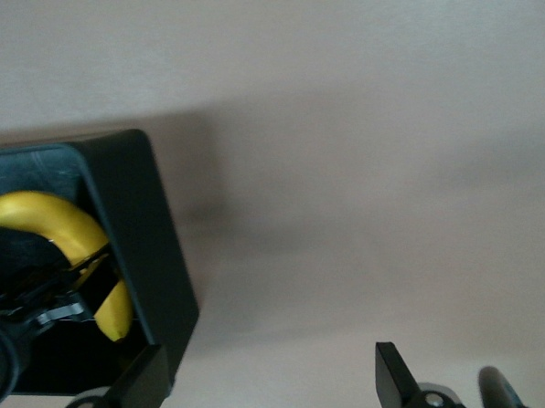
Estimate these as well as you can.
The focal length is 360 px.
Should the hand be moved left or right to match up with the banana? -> Left.
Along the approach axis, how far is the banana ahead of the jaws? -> Approximately 10.8 centimetres.
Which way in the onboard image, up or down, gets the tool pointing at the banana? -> Up.
